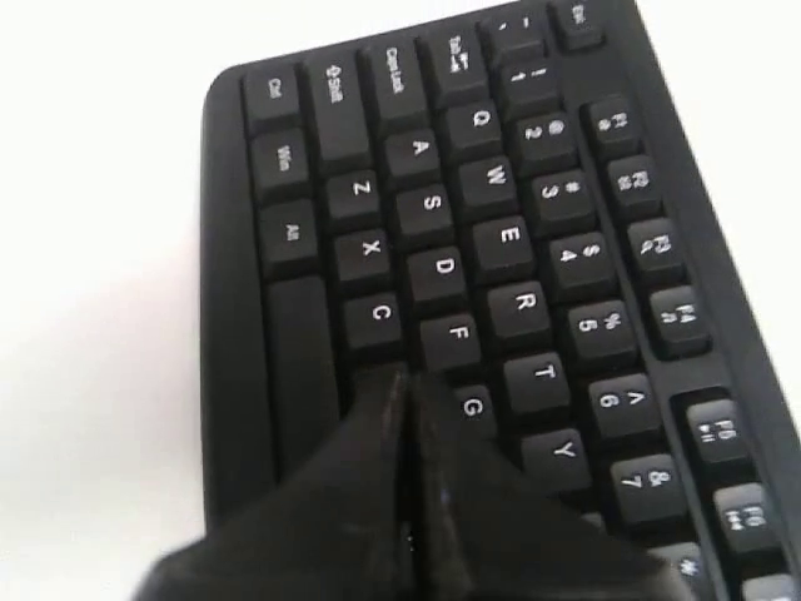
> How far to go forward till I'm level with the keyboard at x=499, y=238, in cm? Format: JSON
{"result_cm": 5.8}
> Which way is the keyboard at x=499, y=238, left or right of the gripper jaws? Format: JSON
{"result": "right"}
